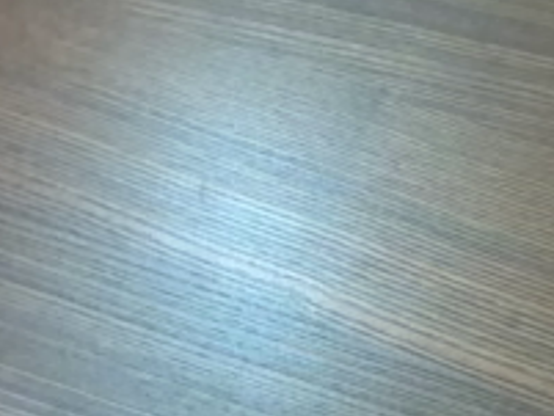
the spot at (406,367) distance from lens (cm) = 35.2
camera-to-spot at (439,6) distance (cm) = 39.7
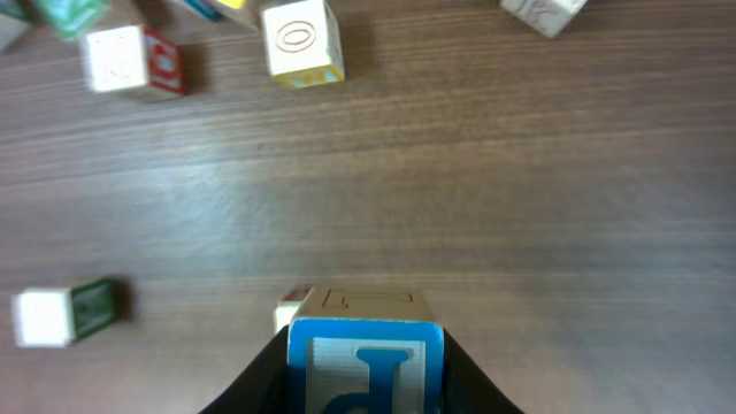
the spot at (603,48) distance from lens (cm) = 18.3
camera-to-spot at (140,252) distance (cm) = 22.5
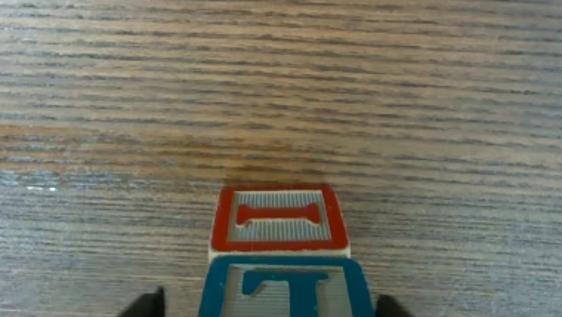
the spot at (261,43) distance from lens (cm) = 11.3
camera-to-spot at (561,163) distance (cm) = 12.6
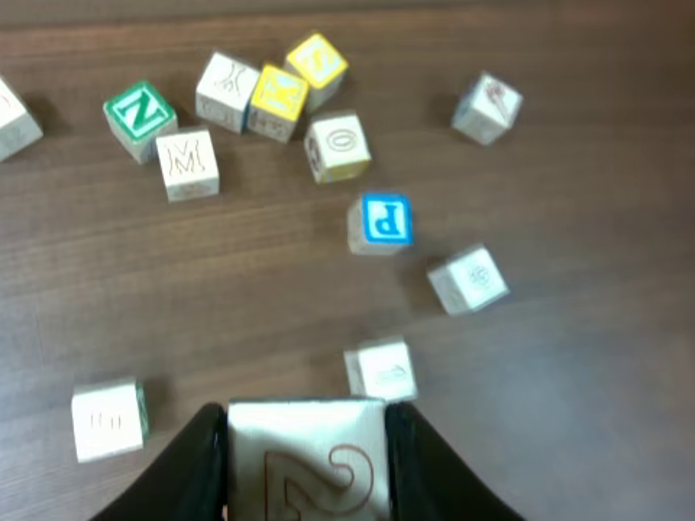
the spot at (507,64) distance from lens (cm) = 37.5
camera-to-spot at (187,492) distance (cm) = 6.3
